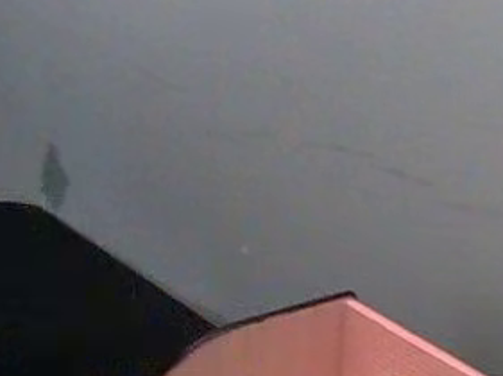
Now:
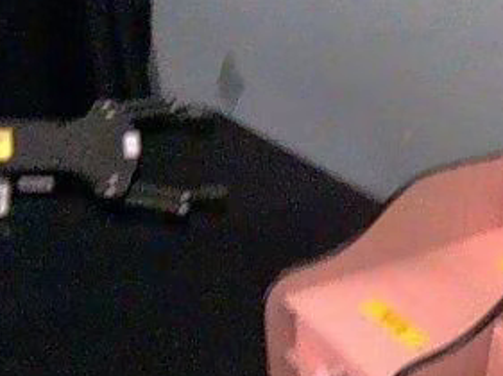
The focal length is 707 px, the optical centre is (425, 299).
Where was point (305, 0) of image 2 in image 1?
[129, 85]
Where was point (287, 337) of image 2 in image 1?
out of view
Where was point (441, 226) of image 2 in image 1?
out of view
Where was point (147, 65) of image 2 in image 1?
out of view
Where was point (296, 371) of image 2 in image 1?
out of view
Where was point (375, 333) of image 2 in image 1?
out of view
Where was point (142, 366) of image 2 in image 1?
out of view
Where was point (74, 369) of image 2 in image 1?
out of view
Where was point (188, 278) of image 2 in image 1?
out of view
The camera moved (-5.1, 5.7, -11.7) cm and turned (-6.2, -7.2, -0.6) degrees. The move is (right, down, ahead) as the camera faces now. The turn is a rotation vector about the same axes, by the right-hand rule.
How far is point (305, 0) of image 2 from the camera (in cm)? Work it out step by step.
Match in image 1: (129, 85)
Lens distortion: small
Corrected for the turn = (129, 85) rotated by (6.2, 7.2, 0.6) degrees = (222, 7)
Shift in x = 222 - 305 = -83 px
Pixels from centre = 222 - 425 = -203 px
Depth = (focal length * move right - pixels from centre * move ahead) / shift = (707 * (-5.1) - (-203) * (-11.7)) / (-83) = (-3605.7 - 2375.1) / (-83) = -5980.8 / (-83) = 72.1 cm
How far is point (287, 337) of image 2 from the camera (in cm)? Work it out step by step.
Match in image 1: out of view, so can't triangulate
Estimated depth ~ 41.4 cm
